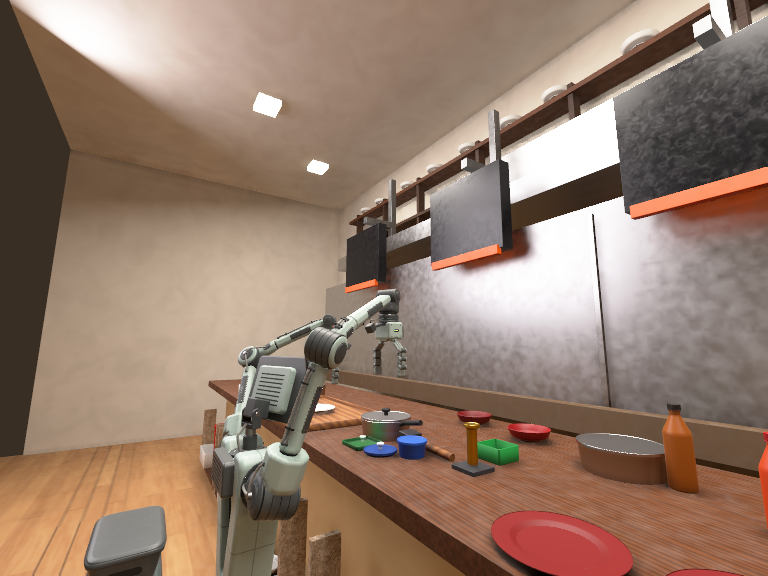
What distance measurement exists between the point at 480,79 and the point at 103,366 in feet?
18.986

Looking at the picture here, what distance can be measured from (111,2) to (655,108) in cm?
381.5

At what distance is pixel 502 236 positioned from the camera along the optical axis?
227.4 centimetres

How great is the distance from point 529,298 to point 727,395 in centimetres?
100.9

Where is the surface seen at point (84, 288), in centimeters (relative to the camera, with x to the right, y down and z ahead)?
(-400.4, 0.7, 477.3)

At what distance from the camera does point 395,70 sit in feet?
11.320

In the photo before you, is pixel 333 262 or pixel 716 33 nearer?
pixel 716 33

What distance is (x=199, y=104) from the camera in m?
3.957

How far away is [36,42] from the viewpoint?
3.153m

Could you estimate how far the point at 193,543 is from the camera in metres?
2.409

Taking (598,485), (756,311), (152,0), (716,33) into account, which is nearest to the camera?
(598,485)

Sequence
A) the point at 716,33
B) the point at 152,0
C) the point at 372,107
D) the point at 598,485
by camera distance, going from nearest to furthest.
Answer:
the point at 598,485
the point at 716,33
the point at 152,0
the point at 372,107

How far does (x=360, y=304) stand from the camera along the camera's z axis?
4.113 metres

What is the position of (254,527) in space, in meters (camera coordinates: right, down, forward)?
(-0.311, 0.575, 0.858)

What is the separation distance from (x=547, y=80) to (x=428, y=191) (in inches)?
70.34

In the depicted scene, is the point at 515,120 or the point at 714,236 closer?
the point at 714,236

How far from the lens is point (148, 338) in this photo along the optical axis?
200.26 inches

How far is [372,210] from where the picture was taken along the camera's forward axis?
17.873 feet

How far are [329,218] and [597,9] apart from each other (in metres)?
5.001

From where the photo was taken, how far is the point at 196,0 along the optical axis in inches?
108.62

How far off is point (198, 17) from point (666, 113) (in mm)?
3375

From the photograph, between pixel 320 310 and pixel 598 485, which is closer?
pixel 598 485

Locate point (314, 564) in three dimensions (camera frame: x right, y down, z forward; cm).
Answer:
(-25.3, 100.6, 129.9)
